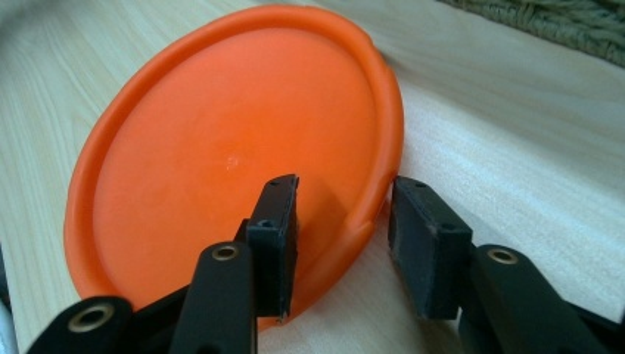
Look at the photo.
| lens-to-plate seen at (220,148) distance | 14.7cm. |
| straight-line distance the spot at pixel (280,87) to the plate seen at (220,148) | 3.9cm. |
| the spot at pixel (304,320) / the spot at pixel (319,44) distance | 10.9cm. |
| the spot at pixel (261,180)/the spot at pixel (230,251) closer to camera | The spot at pixel (230,251). |
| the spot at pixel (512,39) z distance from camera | 12.9cm. |
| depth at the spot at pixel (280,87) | 14.3cm. |
